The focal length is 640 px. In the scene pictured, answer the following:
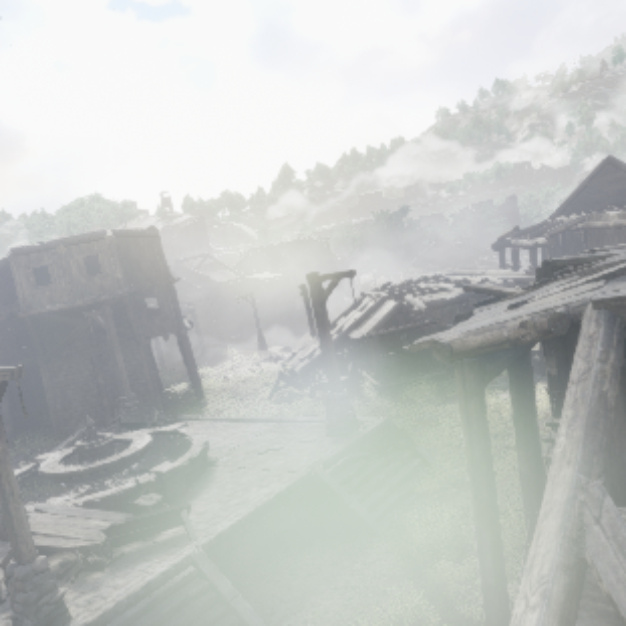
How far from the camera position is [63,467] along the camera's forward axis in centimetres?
1702

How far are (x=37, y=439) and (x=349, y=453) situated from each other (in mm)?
19926

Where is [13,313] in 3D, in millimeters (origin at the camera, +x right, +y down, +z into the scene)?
(-15236, 52, 32083)

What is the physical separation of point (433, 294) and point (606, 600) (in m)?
26.5

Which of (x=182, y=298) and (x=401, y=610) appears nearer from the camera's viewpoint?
(x=401, y=610)

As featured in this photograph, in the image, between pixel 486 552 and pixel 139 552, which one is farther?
pixel 139 552

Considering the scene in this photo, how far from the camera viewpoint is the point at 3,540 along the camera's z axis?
51.3ft

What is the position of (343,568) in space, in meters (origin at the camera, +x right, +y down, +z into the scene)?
(0.64, 5.72, 14.30)

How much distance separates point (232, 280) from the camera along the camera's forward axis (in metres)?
69.7

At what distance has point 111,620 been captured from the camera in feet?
36.7

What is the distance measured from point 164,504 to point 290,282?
65.4m

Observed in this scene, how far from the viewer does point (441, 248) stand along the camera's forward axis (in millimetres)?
78816

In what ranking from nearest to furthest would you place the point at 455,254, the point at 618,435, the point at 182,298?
the point at 618,435
the point at 182,298
the point at 455,254

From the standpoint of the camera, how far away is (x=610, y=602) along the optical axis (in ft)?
18.1

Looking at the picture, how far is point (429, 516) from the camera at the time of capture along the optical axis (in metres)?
14.6

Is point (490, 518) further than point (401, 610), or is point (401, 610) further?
point (401, 610)

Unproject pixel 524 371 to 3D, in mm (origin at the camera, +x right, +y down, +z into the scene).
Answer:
(3828, 1086, 11878)

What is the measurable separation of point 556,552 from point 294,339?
63.8 meters

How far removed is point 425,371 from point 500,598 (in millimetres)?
21022

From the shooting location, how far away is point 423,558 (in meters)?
14.0

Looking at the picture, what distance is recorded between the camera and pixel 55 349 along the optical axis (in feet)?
104

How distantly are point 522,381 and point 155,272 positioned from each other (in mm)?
24858

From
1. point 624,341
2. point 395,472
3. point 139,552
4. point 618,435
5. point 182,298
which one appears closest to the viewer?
point 618,435
